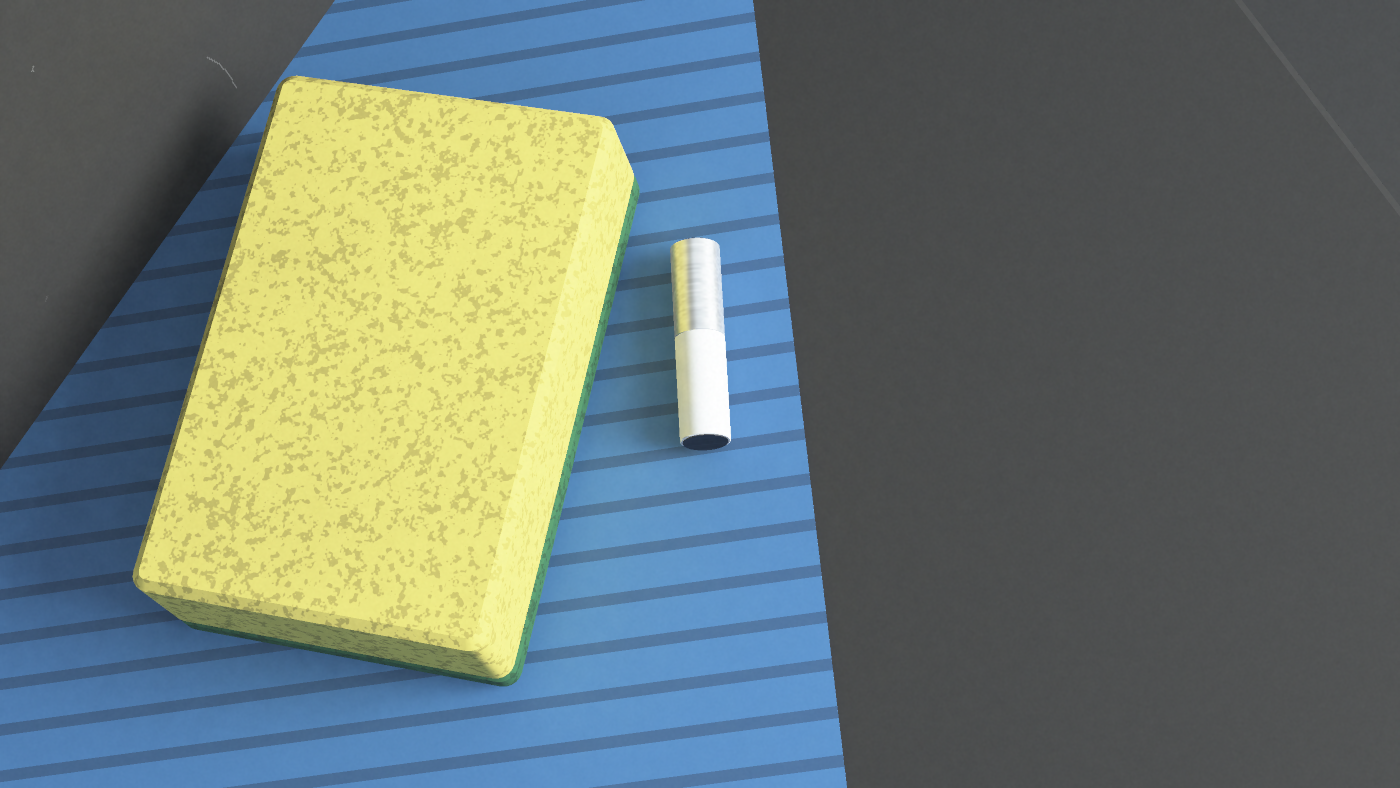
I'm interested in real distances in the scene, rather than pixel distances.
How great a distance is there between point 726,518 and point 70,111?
156 millimetres

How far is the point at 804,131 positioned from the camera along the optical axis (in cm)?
55.1

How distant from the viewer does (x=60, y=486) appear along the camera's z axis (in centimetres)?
54.9

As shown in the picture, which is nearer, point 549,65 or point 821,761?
point 821,761

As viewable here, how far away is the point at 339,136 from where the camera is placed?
530 millimetres

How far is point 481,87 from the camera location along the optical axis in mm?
566

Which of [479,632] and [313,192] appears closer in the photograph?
[479,632]

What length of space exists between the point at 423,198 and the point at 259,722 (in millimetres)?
113

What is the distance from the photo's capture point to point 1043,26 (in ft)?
1.80

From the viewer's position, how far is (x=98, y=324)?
1.833ft

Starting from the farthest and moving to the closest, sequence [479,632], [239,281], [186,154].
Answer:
[186,154] → [239,281] → [479,632]

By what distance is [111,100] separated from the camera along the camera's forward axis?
0.52m

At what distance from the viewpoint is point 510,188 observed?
0.52 metres

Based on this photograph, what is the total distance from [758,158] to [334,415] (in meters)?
0.11

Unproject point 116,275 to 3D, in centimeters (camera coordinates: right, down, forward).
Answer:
(-12.7, -2.6, 55.6)

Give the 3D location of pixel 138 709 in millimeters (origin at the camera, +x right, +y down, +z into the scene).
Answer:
(-116, 65, 529)

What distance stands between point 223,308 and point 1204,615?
0.678 feet

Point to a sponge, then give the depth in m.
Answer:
(393, 379), 0.509 m
